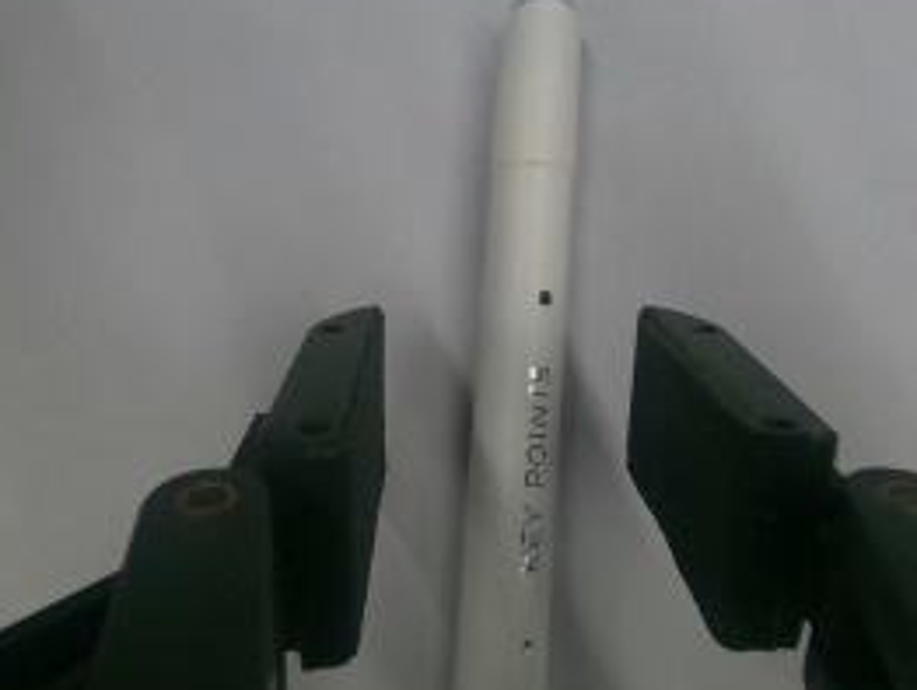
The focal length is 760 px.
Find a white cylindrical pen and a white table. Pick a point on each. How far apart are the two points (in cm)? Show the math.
White cylindrical pen: pixel (519, 373), depth ≈ 10.8 cm
White table: pixel (915, 110), depth ≈ 12.5 cm
Gap across the image ≈ 8.0 cm
Depth gap = 12.5 - 10.8 = 1.7 cm
Straight-line distance = √(gap across the image² + depth gap²) = √(8.0² + 1.7²) = 8.2 cm
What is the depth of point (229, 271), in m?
0.120
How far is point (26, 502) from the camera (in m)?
0.114
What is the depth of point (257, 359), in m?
0.118
